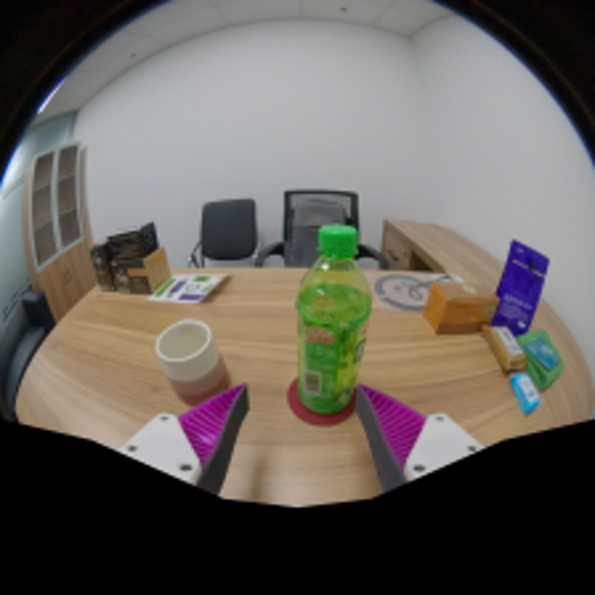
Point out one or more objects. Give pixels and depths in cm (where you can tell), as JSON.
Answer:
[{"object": "green bottle", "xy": [330, 330], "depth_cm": 17.4}, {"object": "wooden table", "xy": [266, 333], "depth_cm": 37.8}, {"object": "purple box", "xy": [521, 282]}, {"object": "beige paper cup", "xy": [187, 354]}, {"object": "round red coaster", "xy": [317, 418], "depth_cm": 23.9}, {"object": "round plate", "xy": [407, 288], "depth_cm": 50.9}]

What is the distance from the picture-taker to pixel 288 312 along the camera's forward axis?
43.2 centimetres

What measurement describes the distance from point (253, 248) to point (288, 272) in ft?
2.794

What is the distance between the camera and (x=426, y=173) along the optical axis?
1332 millimetres

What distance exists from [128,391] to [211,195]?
5.066 feet

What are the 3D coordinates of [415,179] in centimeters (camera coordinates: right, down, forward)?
(84.2, -84.3, 136.2)

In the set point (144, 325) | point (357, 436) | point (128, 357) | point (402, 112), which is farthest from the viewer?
point (402, 112)

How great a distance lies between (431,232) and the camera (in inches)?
41.64

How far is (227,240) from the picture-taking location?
136.4 cm

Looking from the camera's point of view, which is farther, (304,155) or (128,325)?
(304,155)

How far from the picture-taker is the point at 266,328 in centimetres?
39.1

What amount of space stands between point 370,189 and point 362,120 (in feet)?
1.713

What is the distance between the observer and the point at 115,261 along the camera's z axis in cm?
45.0

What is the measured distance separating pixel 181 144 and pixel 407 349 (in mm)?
1827

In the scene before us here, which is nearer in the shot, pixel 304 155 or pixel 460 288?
pixel 460 288

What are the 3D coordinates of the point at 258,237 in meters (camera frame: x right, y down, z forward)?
(-0.288, -0.420, 1.618)

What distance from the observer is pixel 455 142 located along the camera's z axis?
3.007 ft

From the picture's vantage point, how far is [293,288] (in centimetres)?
51.7
